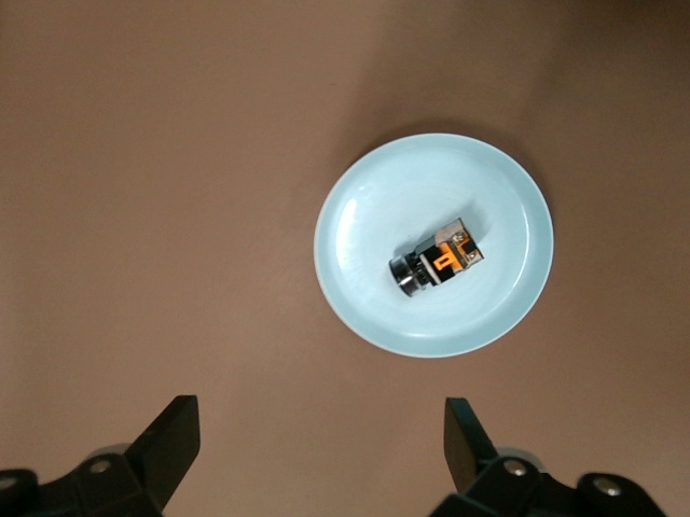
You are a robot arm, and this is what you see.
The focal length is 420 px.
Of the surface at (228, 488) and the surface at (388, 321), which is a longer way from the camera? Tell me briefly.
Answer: The surface at (228, 488) is farther.
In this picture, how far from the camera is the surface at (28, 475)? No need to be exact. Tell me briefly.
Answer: Estimated at 101 mm.
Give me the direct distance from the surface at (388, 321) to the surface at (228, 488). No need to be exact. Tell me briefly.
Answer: It comes to 277 mm.
